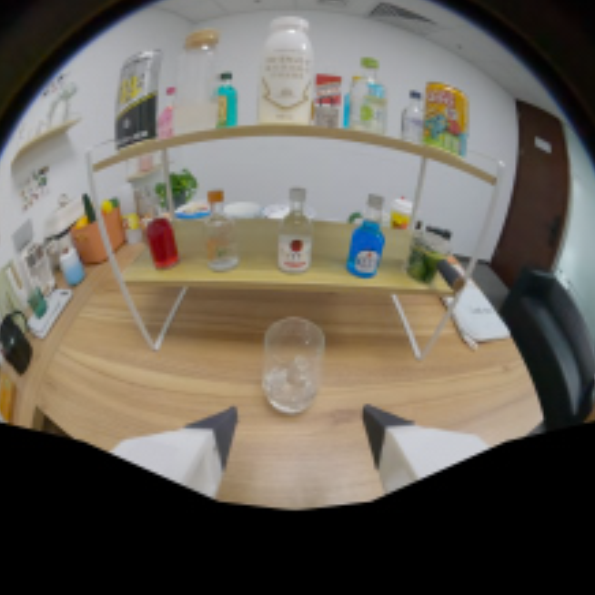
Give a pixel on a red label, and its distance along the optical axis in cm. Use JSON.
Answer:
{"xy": [296, 236], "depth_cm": 25.2}

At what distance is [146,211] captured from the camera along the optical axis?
1.991 feet

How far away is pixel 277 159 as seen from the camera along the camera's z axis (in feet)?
5.697

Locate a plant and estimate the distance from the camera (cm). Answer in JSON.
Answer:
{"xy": [178, 186], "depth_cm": 120.7}

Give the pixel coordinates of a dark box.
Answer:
(137, 99)

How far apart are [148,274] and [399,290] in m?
0.328

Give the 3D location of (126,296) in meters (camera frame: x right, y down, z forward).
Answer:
(-0.244, -0.002, 0.278)

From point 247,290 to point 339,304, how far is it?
0.658 feet

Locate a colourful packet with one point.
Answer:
[446,118]

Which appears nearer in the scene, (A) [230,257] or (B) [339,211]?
(A) [230,257]

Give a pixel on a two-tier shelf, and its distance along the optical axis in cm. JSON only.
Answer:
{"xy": [399, 279], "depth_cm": 28.9}

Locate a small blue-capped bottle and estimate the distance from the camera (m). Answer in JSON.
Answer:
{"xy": [227, 99], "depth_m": 0.228}

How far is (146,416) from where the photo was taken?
270 millimetres

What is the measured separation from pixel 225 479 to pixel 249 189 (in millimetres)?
2077

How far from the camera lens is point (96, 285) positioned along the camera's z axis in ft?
1.639

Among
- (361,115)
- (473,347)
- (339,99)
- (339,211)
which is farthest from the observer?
(339,211)

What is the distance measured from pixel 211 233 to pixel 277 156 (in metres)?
1.831

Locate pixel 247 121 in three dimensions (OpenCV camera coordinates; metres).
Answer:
(-0.404, -1.427, 1.505)

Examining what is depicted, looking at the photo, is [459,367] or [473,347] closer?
[459,367]

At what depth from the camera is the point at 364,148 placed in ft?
5.443

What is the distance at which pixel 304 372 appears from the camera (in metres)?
0.227

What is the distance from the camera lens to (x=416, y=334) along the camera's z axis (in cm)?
43.0

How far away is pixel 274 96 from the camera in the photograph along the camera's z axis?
156 mm
